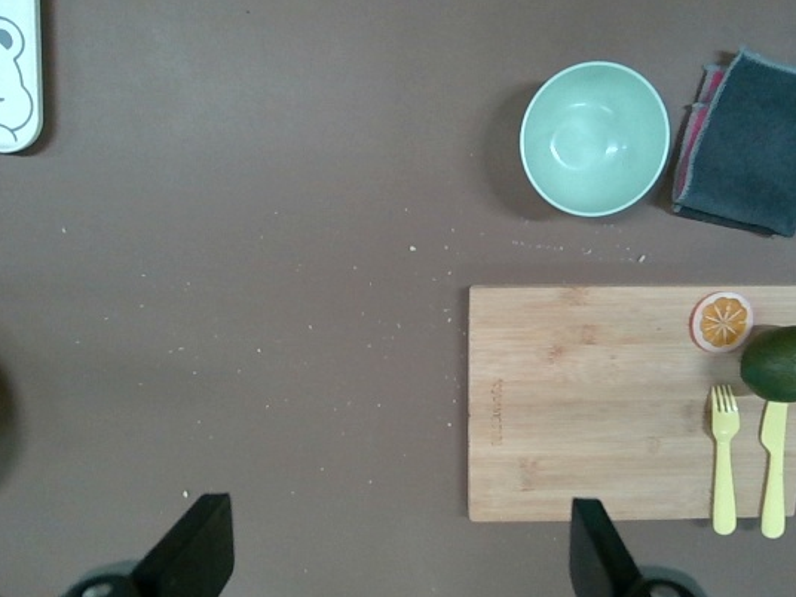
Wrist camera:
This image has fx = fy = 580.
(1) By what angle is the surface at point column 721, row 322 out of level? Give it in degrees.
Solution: 1
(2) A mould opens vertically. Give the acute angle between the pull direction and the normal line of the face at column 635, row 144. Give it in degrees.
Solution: 50
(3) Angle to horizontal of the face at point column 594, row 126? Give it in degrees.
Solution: 12
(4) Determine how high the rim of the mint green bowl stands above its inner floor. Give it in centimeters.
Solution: 3.7
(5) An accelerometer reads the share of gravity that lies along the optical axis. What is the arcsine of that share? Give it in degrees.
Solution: 77
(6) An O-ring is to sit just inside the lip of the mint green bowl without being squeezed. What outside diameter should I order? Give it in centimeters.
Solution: 10.9
